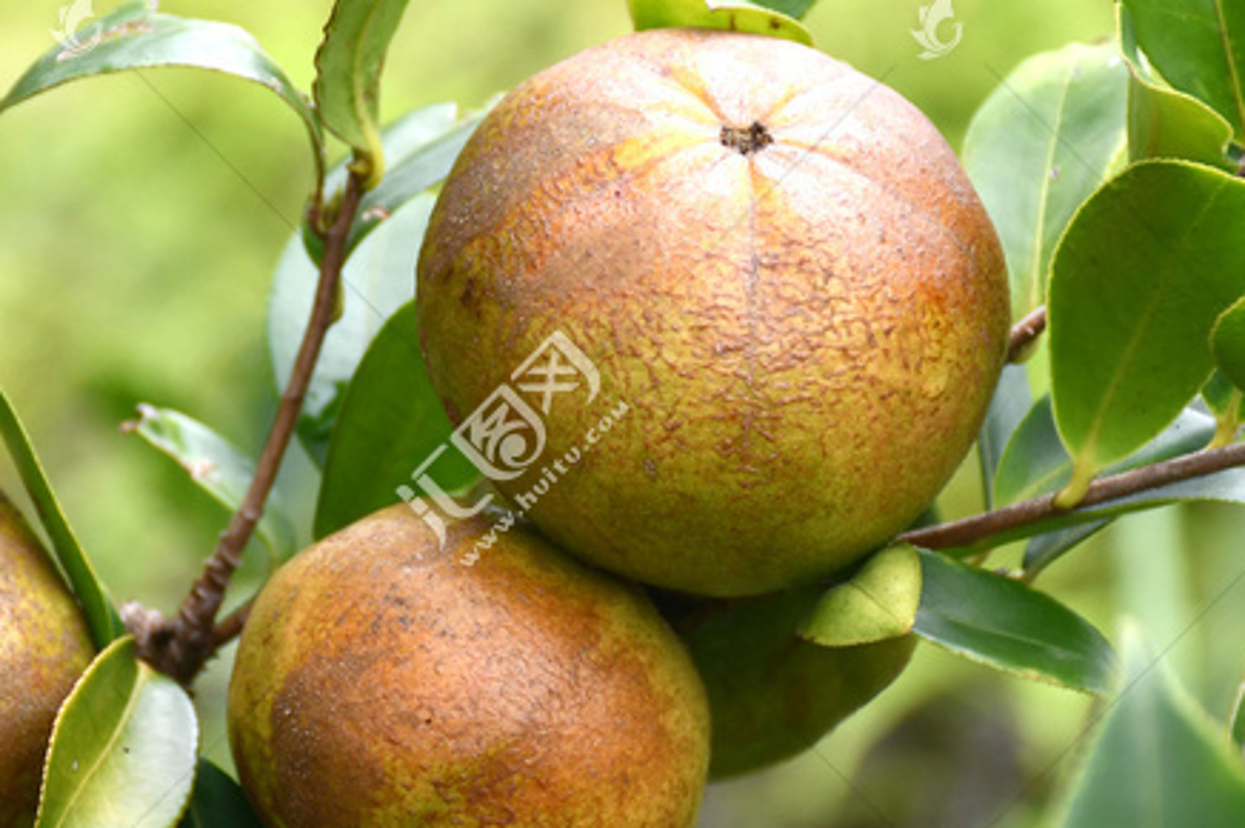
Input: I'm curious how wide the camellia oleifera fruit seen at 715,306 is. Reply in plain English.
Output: Side to side, the width of the camellia oleifera fruit seen at 715,306 is about 45 mm.
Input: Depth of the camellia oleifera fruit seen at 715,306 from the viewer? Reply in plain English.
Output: The range from the camera to the camellia oleifera fruit seen at 715,306 is 221 mm.
